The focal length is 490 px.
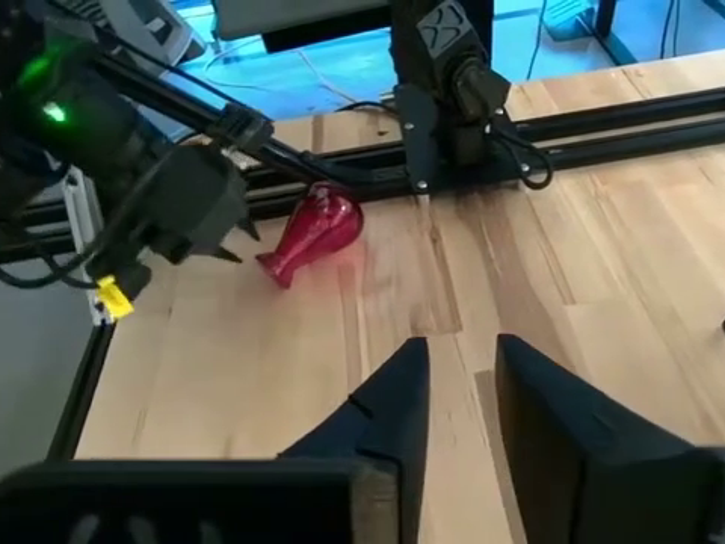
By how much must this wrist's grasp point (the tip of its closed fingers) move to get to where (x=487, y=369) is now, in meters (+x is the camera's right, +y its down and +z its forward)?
(0.077, 0.059, 0.273)

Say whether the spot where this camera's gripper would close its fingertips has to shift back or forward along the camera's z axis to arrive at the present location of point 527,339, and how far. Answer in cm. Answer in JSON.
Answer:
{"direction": "forward", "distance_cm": 28.2}

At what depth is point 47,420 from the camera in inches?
17.45

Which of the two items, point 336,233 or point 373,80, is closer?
point 336,233

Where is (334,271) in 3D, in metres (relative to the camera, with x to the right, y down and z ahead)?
(-0.025, -0.001, 0.477)

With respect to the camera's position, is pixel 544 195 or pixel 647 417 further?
pixel 544 195

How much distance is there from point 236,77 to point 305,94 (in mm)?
448

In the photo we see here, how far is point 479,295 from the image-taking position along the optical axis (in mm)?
428

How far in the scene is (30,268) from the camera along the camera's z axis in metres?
0.558

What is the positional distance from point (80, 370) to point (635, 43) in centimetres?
257.4

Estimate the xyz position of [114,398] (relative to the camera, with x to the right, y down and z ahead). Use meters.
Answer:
(-0.207, 0.106, 0.432)

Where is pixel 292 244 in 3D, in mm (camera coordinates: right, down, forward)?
(-64, -26, 466)

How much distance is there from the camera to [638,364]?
356 mm

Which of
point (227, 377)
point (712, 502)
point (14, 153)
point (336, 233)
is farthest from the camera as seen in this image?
point (336, 233)

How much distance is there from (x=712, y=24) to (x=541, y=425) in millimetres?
3052

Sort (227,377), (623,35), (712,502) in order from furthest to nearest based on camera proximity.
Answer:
(623,35) → (227,377) → (712,502)

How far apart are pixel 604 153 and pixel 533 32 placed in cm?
227.3

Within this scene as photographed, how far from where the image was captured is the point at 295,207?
53.5 cm

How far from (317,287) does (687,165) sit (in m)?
0.407

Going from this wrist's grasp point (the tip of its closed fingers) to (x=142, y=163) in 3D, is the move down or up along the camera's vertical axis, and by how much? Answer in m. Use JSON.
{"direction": "up", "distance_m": 0.093}

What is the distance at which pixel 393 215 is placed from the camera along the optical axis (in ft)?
1.681

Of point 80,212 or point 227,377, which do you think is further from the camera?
point 80,212

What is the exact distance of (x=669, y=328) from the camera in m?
0.369

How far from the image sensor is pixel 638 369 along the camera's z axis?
0.354 metres

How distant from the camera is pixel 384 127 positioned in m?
0.618

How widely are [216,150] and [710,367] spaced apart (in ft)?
1.372

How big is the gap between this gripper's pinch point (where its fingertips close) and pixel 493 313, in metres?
0.318
